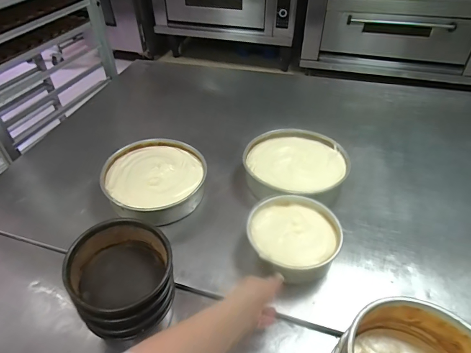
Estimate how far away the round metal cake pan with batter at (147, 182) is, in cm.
87.4
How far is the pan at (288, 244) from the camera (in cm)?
70.8
